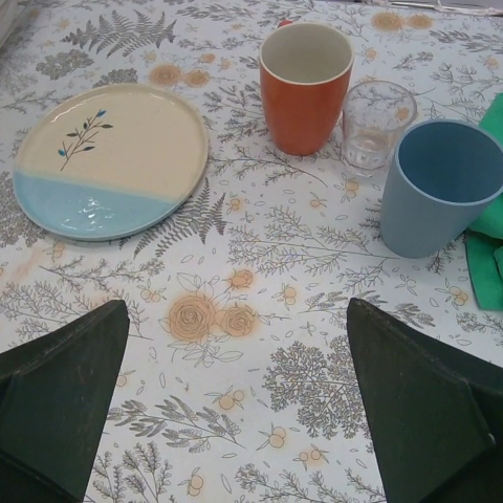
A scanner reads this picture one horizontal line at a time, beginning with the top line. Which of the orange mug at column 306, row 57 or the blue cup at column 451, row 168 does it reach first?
the orange mug
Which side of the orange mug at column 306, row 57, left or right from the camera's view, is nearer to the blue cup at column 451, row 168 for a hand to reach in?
right
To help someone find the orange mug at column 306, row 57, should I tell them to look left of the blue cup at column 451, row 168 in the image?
yes
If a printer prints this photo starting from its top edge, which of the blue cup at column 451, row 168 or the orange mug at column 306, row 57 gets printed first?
the orange mug
